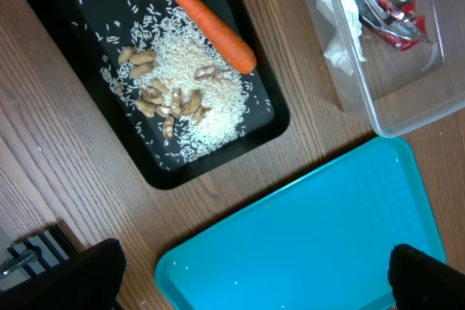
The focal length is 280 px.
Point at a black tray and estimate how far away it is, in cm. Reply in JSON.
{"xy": [167, 172], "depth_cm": 36.0}
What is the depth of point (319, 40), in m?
0.348
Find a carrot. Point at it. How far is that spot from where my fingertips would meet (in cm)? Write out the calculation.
Where the fingertips would meet: pixel (255, 254), depth ≈ 9.5 cm
Carrot: pixel (232, 47), depth ≈ 31.0 cm
Forward = object depth - fingertip depth = 31.0 - 9.5 = 21.5 cm
Right of the fingertips ≈ -2.7 cm
Down from the fingertips ≈ -15.4 cm
Straight-line distance = √(forward² + right² + down²) = √(21.5² + (-2.7)² + (-15.4)²) = 26.6 cm
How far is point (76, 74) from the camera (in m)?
0.281
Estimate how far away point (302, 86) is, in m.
0.361
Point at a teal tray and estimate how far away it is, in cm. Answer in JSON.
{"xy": [295, 254], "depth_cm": 43.2}
